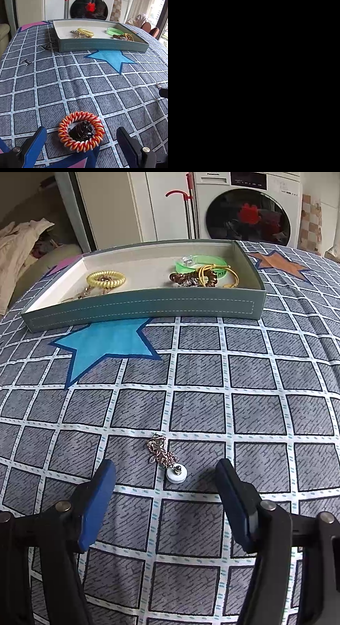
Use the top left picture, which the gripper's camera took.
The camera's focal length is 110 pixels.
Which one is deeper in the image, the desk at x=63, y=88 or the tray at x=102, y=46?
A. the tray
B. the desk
A. the tray
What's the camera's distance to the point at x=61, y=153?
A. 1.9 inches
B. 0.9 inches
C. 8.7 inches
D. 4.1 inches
D. 4.1 inches
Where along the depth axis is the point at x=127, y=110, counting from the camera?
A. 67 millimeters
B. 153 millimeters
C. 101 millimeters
B. 153 millimeters
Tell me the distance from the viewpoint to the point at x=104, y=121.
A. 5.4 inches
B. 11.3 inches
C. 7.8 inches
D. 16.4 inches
A. 5.4 inches
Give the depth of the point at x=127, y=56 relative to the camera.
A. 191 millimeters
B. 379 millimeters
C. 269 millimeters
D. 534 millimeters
C. 269 millimeters
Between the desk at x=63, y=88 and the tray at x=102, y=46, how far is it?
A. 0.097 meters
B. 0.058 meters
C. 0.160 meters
C. 0.160 meters
